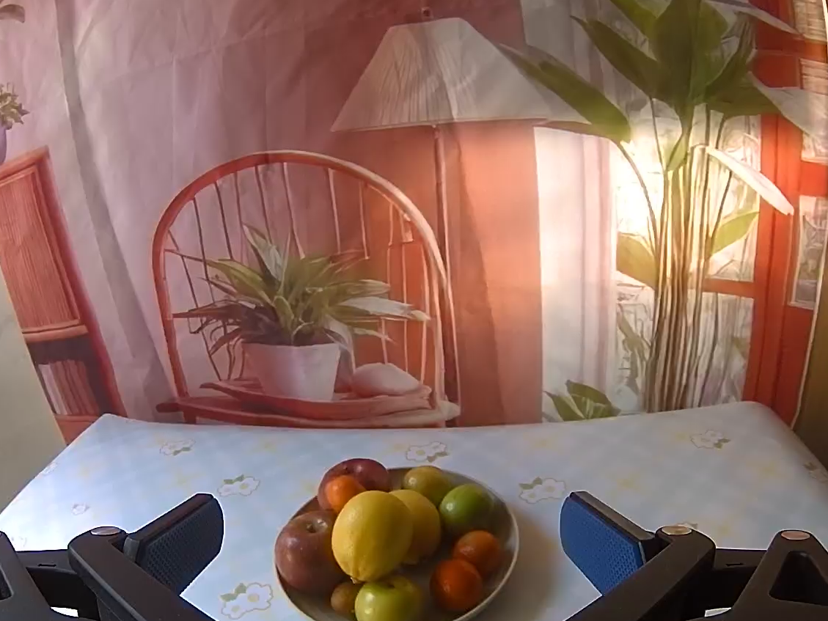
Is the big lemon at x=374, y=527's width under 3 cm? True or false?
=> false
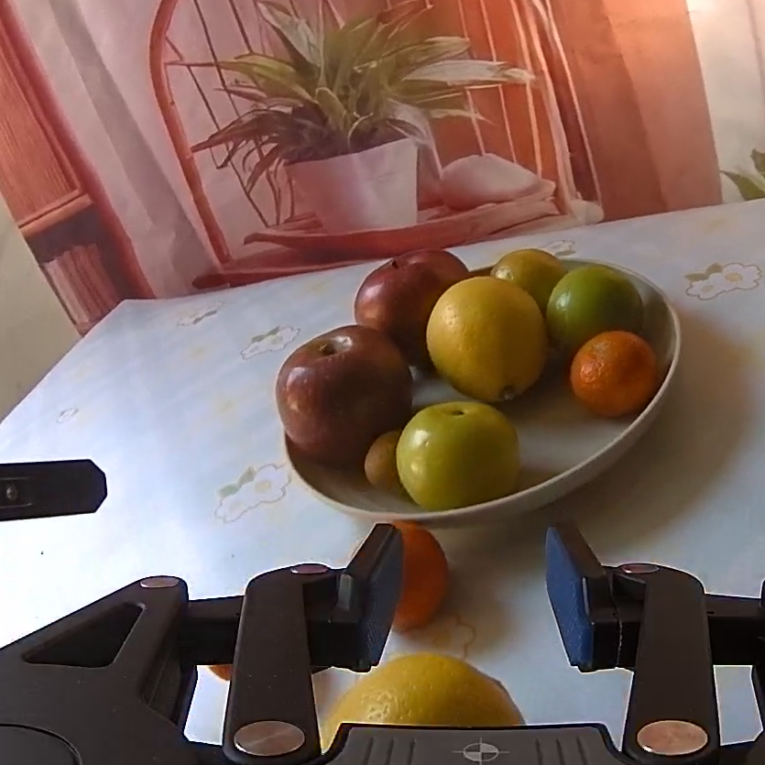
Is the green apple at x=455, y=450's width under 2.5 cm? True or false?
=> false
